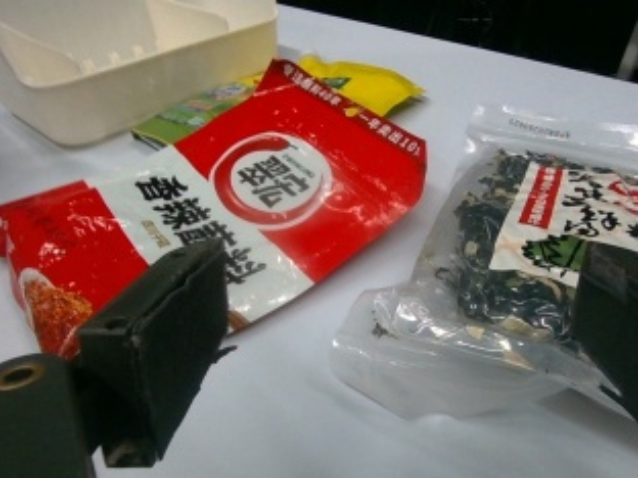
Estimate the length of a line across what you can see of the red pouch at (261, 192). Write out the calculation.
Real size ≈ 20.4 cm
Opposite edges: (27, 312), (395, 124)
Size in pixels = √((395 - 27)² + (312 - 124)²) = 413 px
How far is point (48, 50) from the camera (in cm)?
30.8
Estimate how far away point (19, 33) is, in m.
0.330
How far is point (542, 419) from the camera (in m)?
0.168
